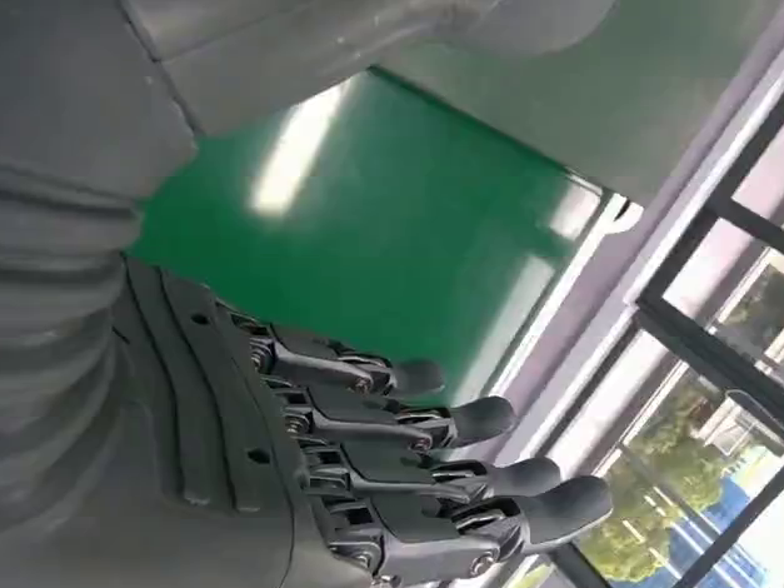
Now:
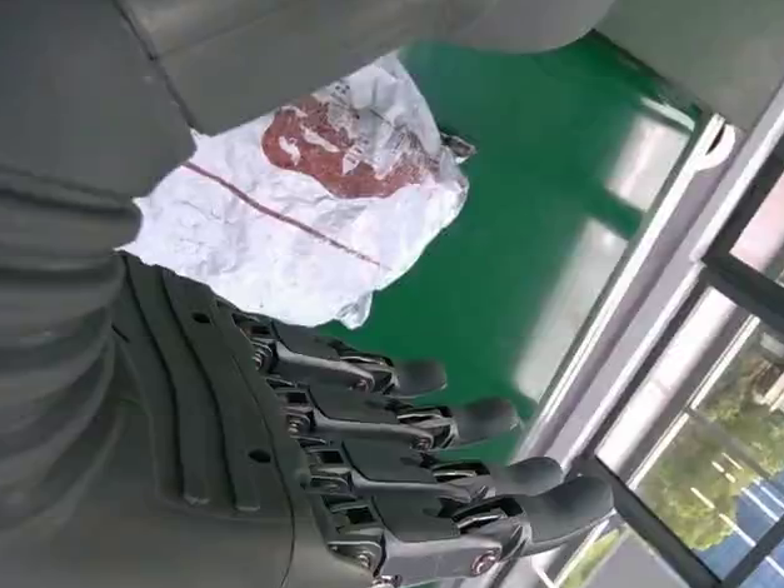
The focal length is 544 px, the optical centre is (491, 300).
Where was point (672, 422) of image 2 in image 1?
[604, 457]
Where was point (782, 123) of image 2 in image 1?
[715, 177]
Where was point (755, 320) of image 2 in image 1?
[686, 361]
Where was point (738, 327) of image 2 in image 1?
[673, 364]
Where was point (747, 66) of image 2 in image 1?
[643, 151]
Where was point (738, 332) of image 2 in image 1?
[673, 368]
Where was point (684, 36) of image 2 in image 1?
[575, 127]
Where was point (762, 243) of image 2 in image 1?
[694, 288]
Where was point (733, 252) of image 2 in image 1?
[665, 296]
